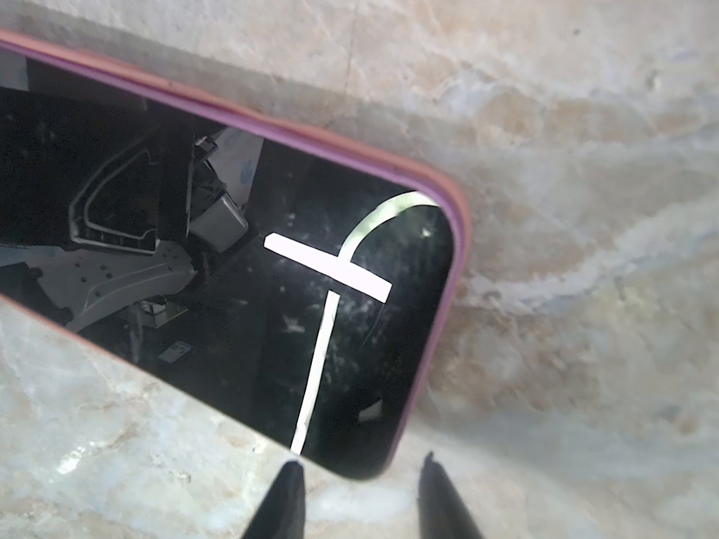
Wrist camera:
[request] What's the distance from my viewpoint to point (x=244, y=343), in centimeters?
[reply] ~10.3 centimeters.
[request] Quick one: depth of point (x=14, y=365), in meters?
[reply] ~0.155 meters.
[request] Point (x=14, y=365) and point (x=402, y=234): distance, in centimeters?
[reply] ~16.2 centimeters.
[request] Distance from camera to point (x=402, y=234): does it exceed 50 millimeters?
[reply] Yes.
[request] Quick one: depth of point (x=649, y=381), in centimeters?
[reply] ~9.2 centimeters.
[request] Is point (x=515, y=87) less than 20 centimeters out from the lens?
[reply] Yes.
